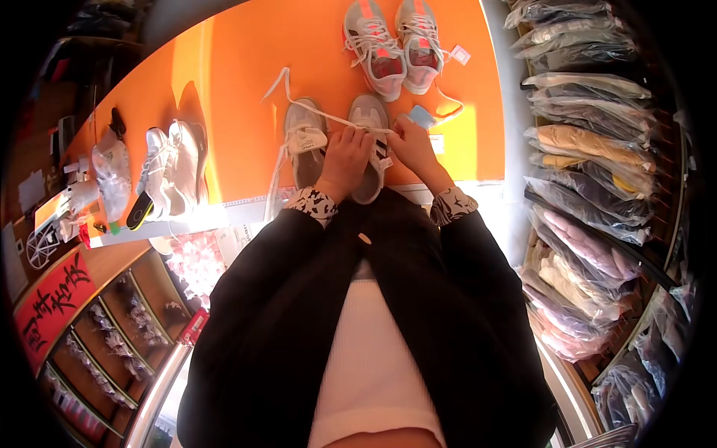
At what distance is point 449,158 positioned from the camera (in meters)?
0.510

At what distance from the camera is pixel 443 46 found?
0.404 metres

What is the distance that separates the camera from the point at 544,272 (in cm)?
117.1

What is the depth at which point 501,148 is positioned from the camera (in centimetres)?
49.3

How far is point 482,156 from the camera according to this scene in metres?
0.512

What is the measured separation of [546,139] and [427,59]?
3.669ft

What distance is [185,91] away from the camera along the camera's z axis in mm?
424

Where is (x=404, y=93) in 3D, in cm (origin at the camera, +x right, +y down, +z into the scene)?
(11.6, -30.8, 44.9)

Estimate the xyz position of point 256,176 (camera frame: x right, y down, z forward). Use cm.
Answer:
(-24.4, -13.2, 52.9)

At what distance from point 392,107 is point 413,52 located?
0.148m

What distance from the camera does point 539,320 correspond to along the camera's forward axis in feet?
3.656

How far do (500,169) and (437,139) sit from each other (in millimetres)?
202

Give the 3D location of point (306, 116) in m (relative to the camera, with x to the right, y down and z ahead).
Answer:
(-0.098, -0.232, 0.428)

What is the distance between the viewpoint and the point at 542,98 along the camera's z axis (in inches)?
32.00

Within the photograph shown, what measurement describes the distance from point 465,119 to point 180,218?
2.531 feet

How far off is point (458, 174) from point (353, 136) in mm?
307

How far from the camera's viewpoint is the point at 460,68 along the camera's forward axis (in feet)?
1.388

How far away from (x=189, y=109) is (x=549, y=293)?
1977 millimetres
